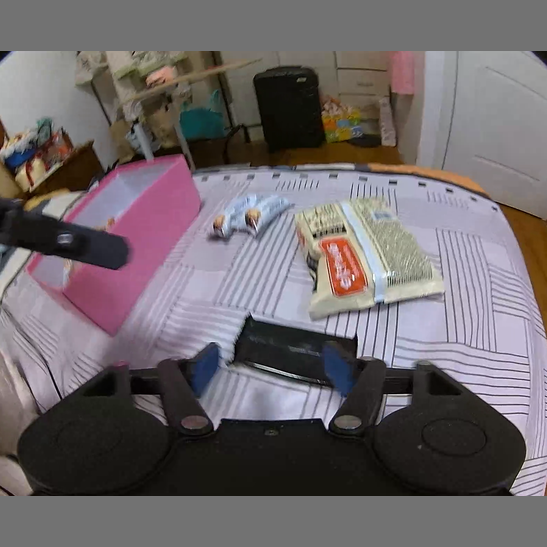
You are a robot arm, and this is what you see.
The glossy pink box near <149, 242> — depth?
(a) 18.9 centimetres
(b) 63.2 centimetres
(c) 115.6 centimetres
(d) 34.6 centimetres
d

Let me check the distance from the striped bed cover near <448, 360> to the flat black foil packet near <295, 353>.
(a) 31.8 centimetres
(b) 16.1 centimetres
b

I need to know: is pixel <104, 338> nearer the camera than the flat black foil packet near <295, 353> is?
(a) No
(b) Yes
a

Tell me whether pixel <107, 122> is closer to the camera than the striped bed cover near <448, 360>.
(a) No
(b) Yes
a

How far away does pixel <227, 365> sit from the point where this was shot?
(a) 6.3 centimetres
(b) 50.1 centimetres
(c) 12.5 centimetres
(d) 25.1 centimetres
d

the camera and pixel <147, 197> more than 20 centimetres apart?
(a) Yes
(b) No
a

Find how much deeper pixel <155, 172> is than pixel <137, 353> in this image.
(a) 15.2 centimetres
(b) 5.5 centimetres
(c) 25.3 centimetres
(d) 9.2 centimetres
a

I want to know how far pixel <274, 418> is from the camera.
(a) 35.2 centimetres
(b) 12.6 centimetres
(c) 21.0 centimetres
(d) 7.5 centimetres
c

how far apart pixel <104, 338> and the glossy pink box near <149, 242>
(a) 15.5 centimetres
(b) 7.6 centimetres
a

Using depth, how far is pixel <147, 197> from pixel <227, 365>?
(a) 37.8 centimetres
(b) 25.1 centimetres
b

